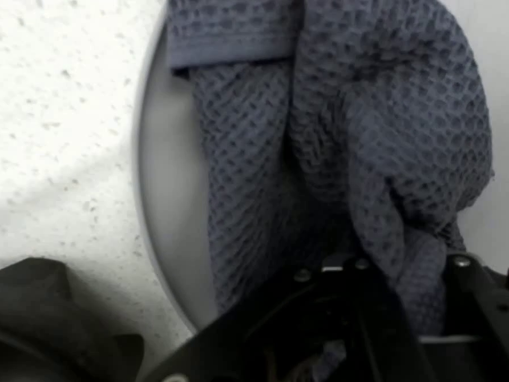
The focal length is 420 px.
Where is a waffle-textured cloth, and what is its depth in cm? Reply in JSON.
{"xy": [340, 103], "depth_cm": 13.3}
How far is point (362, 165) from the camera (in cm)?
12.8
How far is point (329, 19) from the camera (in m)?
0.12
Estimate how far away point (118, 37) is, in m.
0.16
